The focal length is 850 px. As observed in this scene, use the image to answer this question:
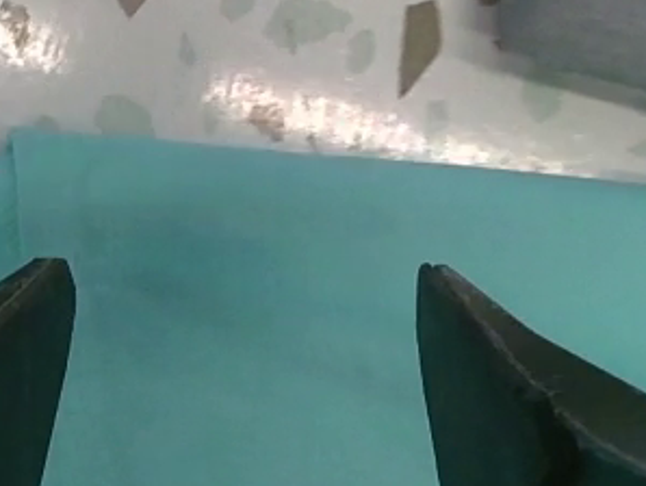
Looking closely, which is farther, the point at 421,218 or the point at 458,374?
the point at 421,218

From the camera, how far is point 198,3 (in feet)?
0.687

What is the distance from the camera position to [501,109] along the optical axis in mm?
230

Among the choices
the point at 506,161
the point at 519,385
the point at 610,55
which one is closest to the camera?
the point at 519,385

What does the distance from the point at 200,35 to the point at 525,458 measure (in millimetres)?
150

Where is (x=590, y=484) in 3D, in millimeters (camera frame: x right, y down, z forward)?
(22, 20, 73)

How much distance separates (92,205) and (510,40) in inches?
4.43

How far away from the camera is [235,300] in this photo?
218mm

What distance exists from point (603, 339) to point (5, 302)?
0.569ft

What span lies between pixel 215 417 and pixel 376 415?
42 mm

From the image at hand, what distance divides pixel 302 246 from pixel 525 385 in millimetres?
130

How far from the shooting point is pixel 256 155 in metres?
0.216

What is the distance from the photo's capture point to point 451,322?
0.125m

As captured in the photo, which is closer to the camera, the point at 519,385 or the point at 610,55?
the point at 519,385

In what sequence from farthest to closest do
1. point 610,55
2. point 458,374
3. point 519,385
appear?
point 610,55 > point 458,374 > point 519,385

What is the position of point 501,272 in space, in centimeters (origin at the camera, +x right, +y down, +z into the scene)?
(4.8, 0.7, 23.3)

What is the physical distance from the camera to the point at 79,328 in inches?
8.32

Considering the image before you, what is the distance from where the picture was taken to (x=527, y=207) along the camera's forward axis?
0.233 m

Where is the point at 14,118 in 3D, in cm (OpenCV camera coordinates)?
(-7.6, -3.1, 20.3)

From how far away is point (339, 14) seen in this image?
21.7 cm

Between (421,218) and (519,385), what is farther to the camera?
(421,218)

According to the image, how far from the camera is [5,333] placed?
0.112m
